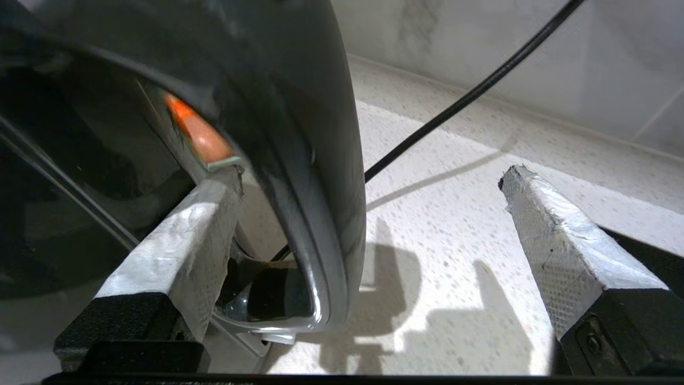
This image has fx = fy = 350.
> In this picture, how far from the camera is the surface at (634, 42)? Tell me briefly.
Somewhere near 28.6 centimetres.
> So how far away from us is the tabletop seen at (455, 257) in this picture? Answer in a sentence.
I'd estimate 31.2 centimetres.
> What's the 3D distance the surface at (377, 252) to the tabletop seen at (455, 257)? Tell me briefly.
About 7.0 centimetres, straight-line.
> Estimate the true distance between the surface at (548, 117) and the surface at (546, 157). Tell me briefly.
Best guess: 4.7 centimetres.
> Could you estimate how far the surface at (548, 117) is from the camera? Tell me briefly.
Estimated at 37.1 centimetres.
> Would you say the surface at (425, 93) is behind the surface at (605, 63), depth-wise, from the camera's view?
yes
